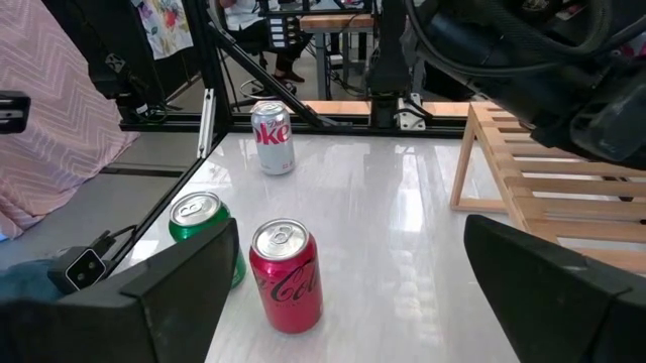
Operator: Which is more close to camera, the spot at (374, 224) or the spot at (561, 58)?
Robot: The spot at (561, 58)
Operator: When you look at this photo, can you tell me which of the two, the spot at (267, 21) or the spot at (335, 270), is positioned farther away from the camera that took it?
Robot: The spot at (267, 21)
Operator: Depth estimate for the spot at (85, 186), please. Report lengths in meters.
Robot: About 2.255m
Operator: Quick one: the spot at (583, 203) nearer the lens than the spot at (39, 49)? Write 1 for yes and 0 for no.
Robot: 1
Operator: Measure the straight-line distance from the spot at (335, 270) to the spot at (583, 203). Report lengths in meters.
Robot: About 0.279m
